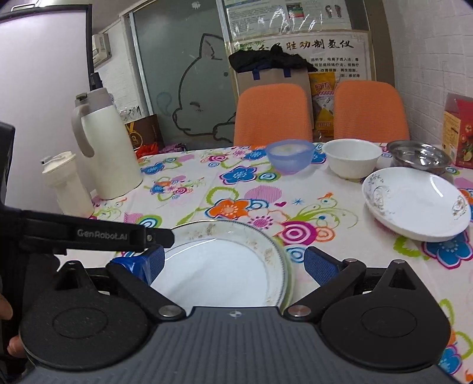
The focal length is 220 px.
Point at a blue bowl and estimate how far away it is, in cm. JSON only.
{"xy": [289, 156], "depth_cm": 38.2}
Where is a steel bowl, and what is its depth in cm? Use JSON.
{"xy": [409, 154], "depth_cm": 34.5}
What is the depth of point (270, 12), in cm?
104.5
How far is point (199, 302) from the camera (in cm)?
18.1
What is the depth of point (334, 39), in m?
1.019
